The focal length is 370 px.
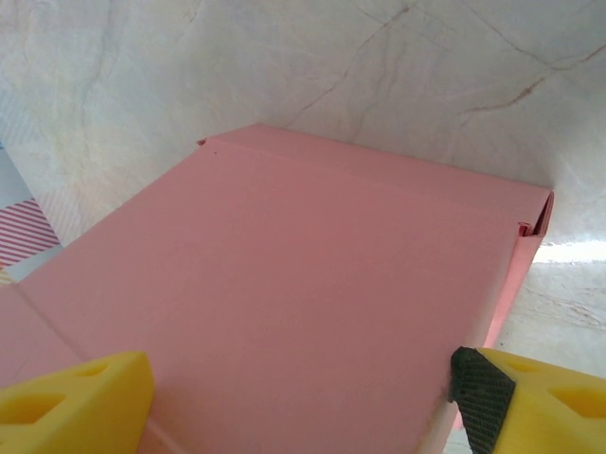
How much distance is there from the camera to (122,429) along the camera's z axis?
3.12 inches

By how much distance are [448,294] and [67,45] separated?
0.354 metres

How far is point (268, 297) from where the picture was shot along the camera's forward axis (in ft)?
0.367

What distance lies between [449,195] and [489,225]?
1.9 cm

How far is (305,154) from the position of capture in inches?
6.53

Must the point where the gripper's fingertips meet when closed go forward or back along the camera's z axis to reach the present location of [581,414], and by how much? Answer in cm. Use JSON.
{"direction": "back", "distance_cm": 2.3}

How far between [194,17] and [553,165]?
194 millimetres

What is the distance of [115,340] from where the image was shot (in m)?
0.109

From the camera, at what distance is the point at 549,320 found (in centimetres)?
15.9

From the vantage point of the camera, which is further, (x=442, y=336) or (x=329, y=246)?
(x=329, y=246)

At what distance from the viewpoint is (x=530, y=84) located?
12.7cm

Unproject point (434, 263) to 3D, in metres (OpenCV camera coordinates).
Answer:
(0.041, 0.011, 0.113)

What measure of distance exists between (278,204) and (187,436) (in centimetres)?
8.1

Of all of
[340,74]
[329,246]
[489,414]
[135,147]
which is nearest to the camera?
[489,414]

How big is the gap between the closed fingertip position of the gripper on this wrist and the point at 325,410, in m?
0.011

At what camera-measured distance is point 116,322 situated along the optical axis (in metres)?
0.113

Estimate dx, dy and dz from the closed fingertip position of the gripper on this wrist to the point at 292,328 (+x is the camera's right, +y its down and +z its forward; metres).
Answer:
(-0.003, -0.007, 0.011)

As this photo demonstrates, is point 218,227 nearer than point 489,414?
No

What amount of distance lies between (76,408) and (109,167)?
13.44 inches

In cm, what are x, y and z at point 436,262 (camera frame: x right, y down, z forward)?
(4.2, 1.0, 11.3)

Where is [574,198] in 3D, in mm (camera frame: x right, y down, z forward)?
(100, -11, 134)

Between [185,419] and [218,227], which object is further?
[218,227]

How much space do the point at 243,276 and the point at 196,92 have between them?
16.1 centimetres

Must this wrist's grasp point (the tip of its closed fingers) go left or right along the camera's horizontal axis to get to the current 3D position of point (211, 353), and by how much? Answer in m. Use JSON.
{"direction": "left", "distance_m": 0.025}

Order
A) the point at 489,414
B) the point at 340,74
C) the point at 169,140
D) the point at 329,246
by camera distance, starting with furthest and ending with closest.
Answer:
the point at 169,140 → the point at 340,74 → the point at 329,246 → the point at 489,414

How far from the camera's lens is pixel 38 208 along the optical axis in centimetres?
62.2

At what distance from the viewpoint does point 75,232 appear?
520mm
